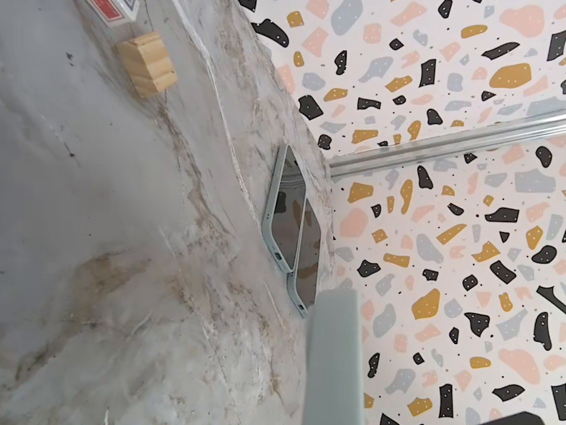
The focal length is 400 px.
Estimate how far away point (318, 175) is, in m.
0.68
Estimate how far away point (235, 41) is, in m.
0.41
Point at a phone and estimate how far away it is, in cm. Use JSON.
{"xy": [286, 187], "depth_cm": 47.9}
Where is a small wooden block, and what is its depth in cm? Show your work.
Position in the image: (143, 53)
Endpoints: (128, 73), (167, 55)
Size in pixels = sqrt((167 - 128)^2 + (73 - 55)^2) = 43 px
Real size: about 2.9 cm
Distance = focal length * real size / size in pixels = 400 * 2.9 / 43 = 27.0 cm
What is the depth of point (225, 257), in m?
0.34
